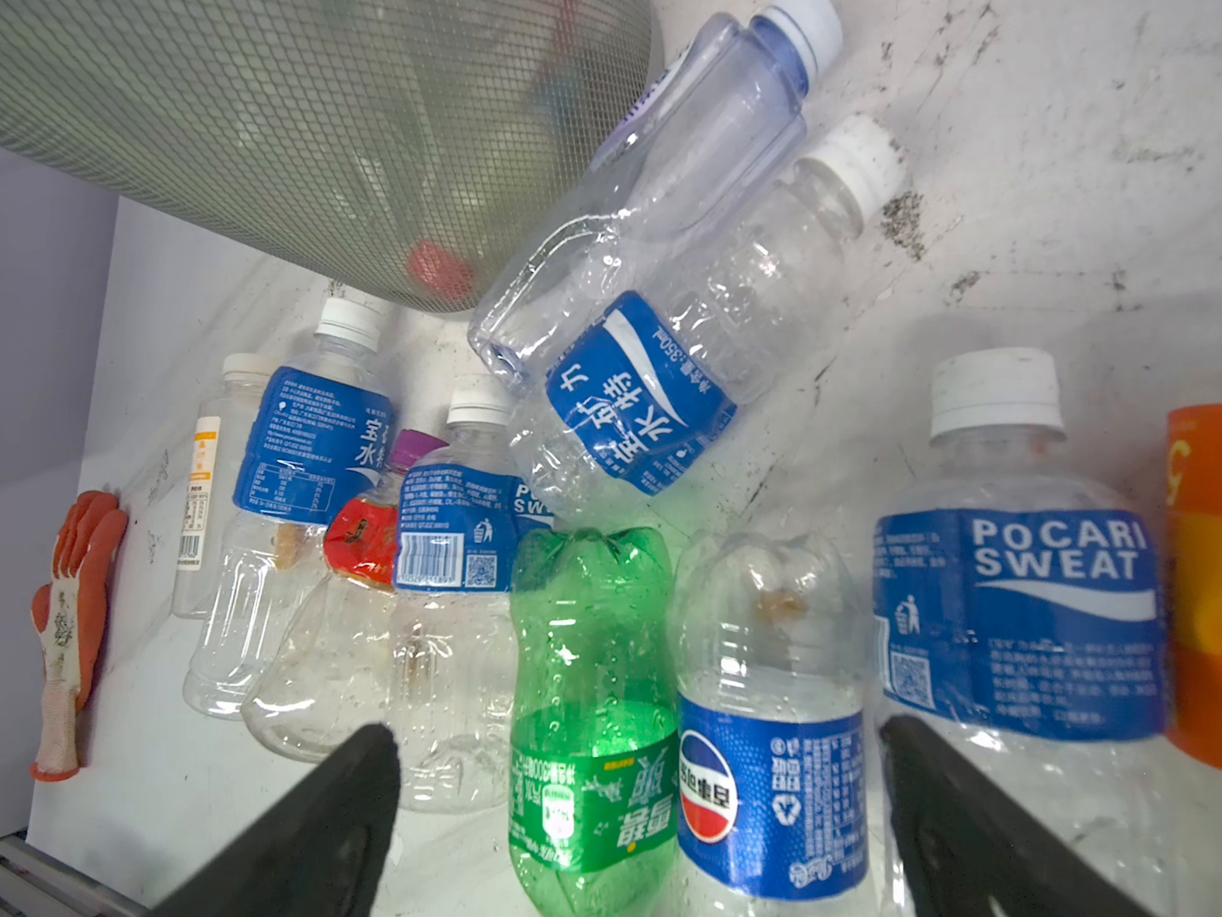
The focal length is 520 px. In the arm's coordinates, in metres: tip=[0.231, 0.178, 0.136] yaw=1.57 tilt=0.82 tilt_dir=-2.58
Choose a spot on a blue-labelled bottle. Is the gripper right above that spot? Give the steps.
Blue-labelled bottle: at (771, 762)
Going straight down, the gripper lands at: (737, 677)
Gap right in the image ≈ 0.008 m
Gap up in the image ≈ -0.020 m
Image right, in the arm's axes = (cos(yaw), sin(yaw)) = (cos(1.57), sin(1.57)) = (0.001, 1.000)
Image up, in the arm's axes = (-sin(yaw), cos(yaw)) = (-1.000, 0.001)
Move = gap right · image right + gap up · image up = 0.008 · (0.001, 1.000) + (-0.020) · (-1.000, 0.001) = (0.020, 0.008) m
Goal = tip + move = (0.231, 0.178) + (0.020, 0.008) = (0.251, 0.186) m
Distance to move = √(0.020² + 0.008²) = 0.022 m
Lined up (within 0.02 m)? 0.022 ≥ 0.02, so no
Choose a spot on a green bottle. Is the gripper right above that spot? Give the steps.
Green bottle: at (590, 682)
Going straight down, the gripper lands at: (737, 677)
Gap right in the image ≈ -0.052 m
Gap up in the image ≈ -0.007 m
Image right, in the arm's axes = (cos(yaw), sin(yaw)) = (cos(1.57), sin(1.57)) = (0.001, 1.000)
Image up, in the arm's axes = (-sin(yaw), cos(yaw)) = (-1.000, 0.001)
Move = gap right · image right + gap up · image up = -0.052 · (0.001, 1.000) + (-0.007) · (-1.000, 0.001) = (0.007, -0.052) m
Goal = tip + move = (0.231, 0.178) + (0.007, -0.052) = (0.238, 0.126) m
Distance to move = √(0.007² + (-0.052)²) = 0.052 m
Lined up (within 0.02 m)? 0.052 ≥ 0.02, so no
